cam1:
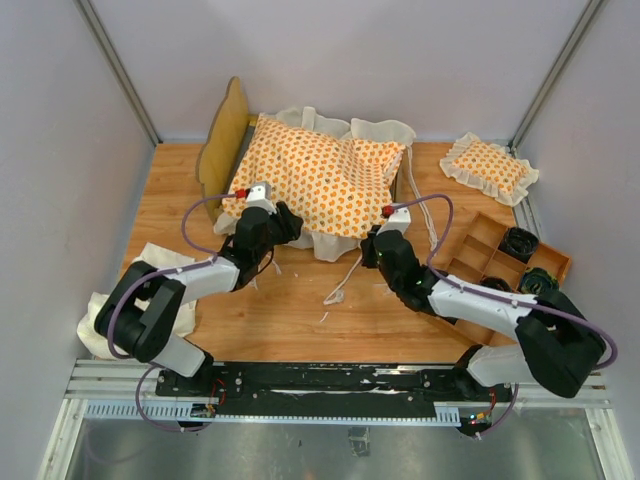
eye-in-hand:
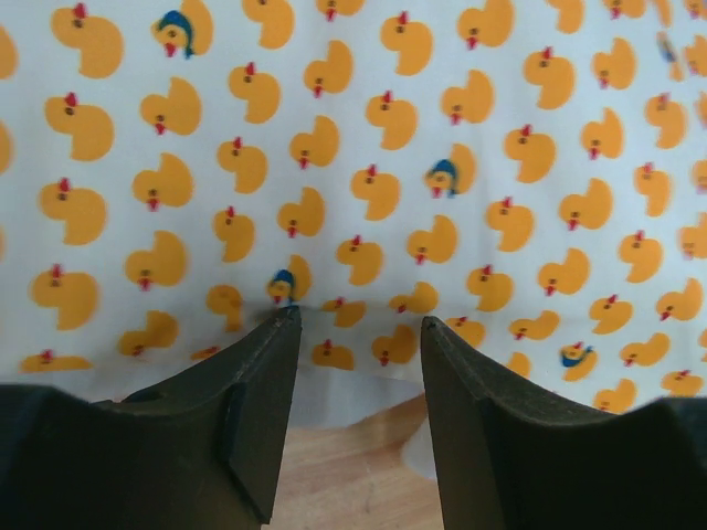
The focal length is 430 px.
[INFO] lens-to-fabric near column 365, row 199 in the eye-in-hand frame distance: 140 mm
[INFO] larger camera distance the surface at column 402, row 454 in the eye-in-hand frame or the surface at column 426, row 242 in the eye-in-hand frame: the surface at column 402, row 454 in the eye-in-hand frame
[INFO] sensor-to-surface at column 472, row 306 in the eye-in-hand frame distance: 152 mm
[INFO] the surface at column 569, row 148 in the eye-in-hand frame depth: 151 mm
